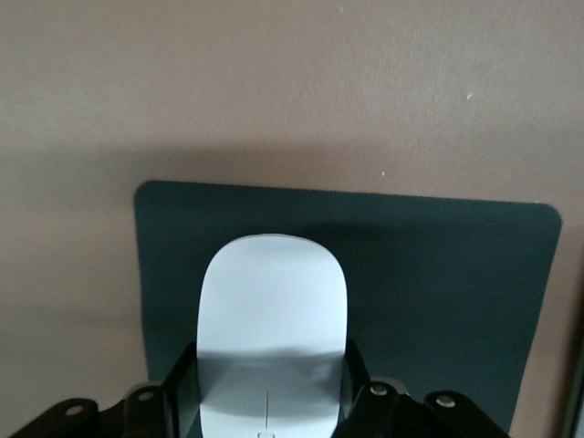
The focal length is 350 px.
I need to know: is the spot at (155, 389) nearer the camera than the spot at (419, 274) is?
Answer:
Yes.
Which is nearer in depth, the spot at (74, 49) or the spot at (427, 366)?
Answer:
spot at (74, 49)
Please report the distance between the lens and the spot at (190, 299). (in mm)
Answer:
188
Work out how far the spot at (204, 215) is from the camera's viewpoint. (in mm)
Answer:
175
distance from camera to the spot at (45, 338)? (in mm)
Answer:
201
